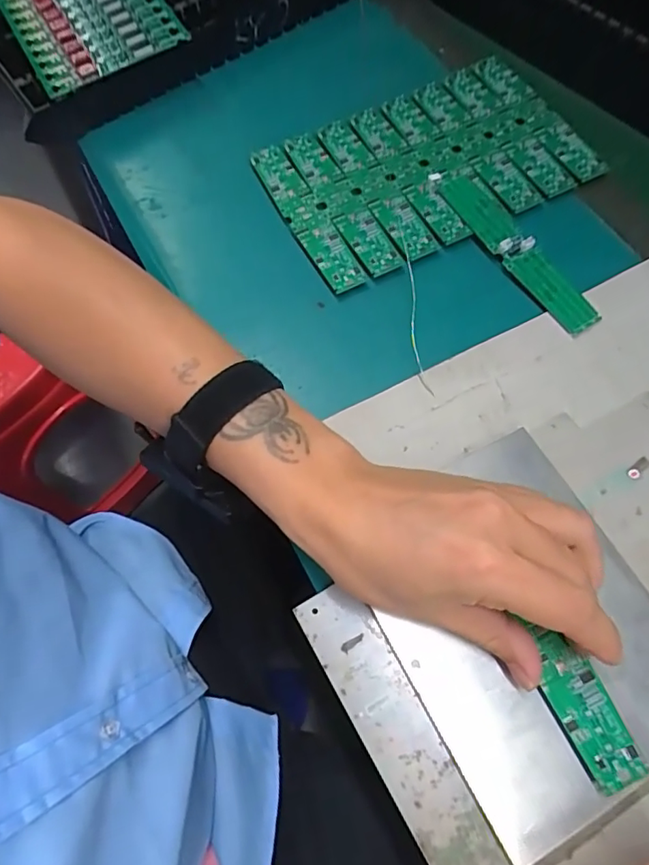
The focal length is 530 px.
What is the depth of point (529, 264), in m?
0.359
